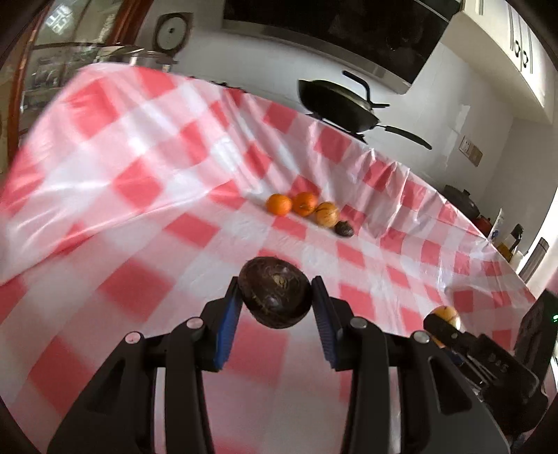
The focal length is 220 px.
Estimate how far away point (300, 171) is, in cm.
40.6
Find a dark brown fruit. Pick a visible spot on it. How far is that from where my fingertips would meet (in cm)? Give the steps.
Where the fingertips would meet: pixel (278, 286), depth ≈ 13.1 cm
Dark brown fruit: pixel (274, 292), depth ≈ 10.9 cm
Ahead = object depth − fingertip depth = 10.9 − 13.1 = -2.2 cm
Right of the fingertips ≈ -0.2 cm
Down from the fingertips ≈ -0.3 cm
Straight-line distance = √(ahead² + right² + down²) = √((-2.2)² + (-0.2)² + (-0.3)²) = 2.2 cm
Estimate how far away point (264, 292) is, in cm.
10.8
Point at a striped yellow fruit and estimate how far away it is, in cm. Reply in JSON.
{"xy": [327, 214], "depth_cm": 37.6}
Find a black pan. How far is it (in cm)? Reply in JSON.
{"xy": [337, 104], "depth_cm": 53.9}
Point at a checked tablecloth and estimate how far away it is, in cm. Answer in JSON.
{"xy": [140, 167], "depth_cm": 21.0}
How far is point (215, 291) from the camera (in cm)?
19.1
